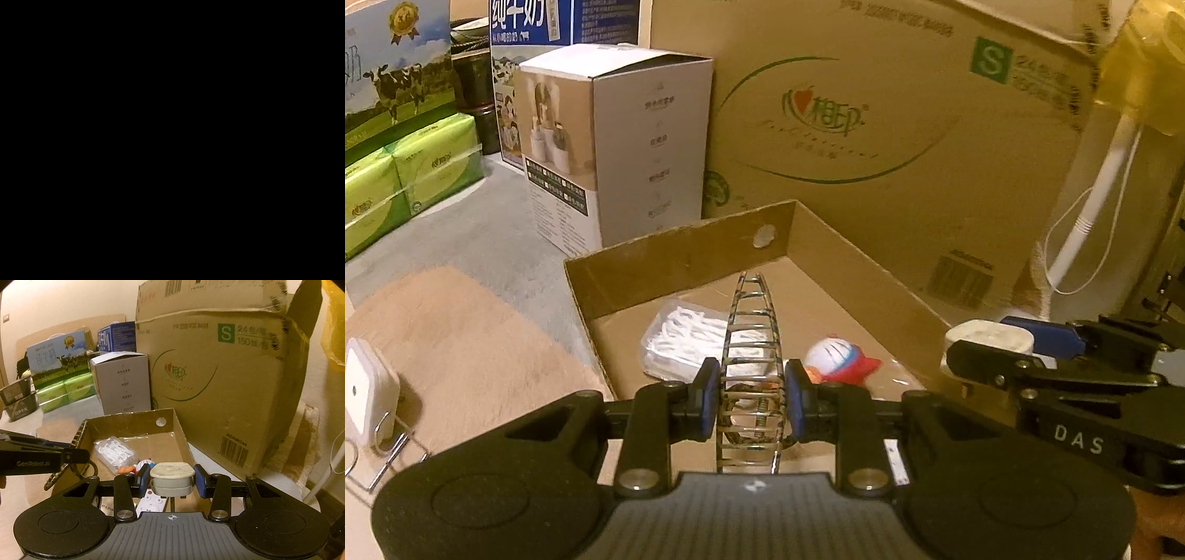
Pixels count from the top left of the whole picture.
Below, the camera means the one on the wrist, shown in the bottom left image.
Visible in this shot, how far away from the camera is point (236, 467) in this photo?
0.872 ft

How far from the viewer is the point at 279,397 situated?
0.17 m

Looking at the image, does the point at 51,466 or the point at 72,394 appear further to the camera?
the point at 72,394

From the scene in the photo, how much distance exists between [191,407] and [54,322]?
1.82 metres

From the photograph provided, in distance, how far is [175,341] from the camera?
0.887 feet

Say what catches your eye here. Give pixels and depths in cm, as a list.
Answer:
- white power strip [151, 504]: 22.2 cm
- white plug adapter [172, 477]: 11.5 cm
- large cardboard box [215, 377]: 23.2 cm

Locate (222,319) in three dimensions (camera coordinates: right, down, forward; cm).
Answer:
(7.0, -15.1, 17.7)

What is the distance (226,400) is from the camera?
0.764 ft

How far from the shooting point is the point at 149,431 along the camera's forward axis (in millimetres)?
379

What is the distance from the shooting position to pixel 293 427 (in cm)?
39.7

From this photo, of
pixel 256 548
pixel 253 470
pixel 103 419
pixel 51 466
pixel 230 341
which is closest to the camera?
pixel 256 548

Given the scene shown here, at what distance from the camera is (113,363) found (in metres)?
0.33

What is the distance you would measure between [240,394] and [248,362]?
4.8cm

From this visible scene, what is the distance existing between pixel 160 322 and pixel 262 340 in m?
0.22

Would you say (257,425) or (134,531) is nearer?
(134,531)

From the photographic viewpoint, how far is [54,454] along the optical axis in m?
0.12

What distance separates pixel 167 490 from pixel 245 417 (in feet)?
0.53

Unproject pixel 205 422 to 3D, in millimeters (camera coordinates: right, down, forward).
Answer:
(61, -12, 292)
